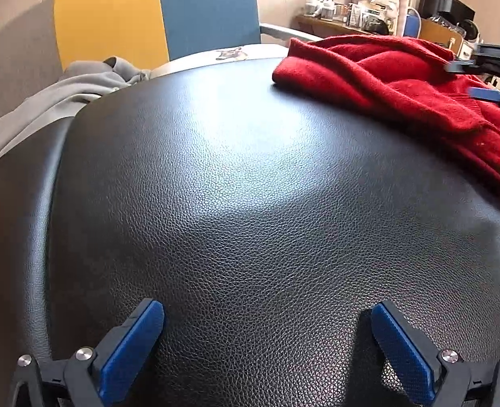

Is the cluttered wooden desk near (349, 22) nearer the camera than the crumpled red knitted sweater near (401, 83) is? No
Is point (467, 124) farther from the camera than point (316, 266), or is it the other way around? Point (467, 124)
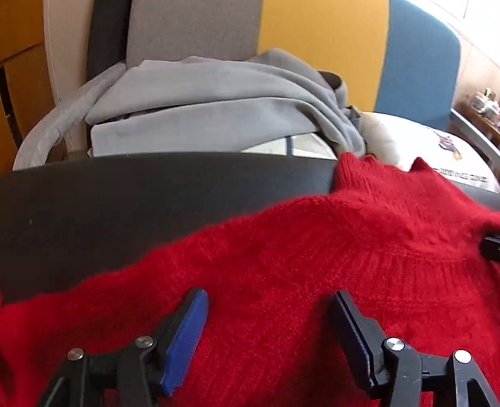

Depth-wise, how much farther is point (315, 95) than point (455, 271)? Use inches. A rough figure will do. Roughly 15 in
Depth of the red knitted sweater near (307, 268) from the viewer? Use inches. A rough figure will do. Roughly 5 in
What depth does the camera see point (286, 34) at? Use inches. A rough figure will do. Roughly 22 in
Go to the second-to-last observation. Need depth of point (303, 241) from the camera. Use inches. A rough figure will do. Roughly 6 in
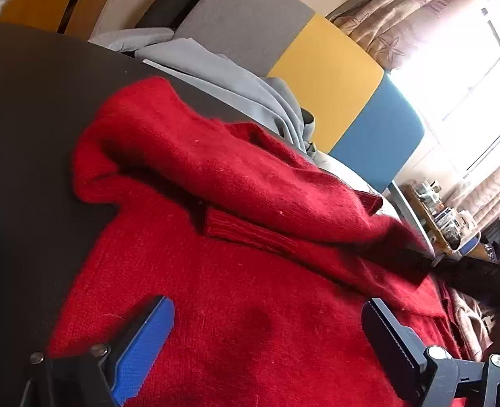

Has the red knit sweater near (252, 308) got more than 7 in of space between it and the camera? No
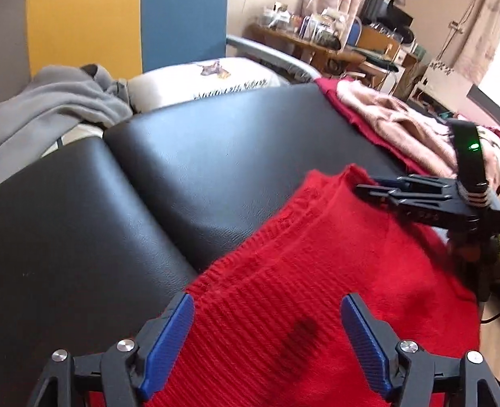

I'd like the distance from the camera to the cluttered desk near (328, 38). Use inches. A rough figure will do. Roughly 38 in
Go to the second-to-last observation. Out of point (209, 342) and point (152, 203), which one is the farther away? Point (152, 203)
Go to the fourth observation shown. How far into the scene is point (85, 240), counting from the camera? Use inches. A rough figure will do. Roughly 8 in
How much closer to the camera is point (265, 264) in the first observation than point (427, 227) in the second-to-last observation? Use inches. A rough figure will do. 41 in
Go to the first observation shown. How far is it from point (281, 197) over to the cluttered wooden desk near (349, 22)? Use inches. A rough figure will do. Roughly 49 in
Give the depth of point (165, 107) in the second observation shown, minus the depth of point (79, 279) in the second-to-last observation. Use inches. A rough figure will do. 13 in
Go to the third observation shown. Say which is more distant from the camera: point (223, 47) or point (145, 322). Point (223, 47)
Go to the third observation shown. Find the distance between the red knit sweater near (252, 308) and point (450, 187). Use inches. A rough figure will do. Roughly 75 in
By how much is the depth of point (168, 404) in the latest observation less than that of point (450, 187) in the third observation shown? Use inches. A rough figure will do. 49 in
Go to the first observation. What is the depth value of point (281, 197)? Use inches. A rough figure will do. Roughly 6 in
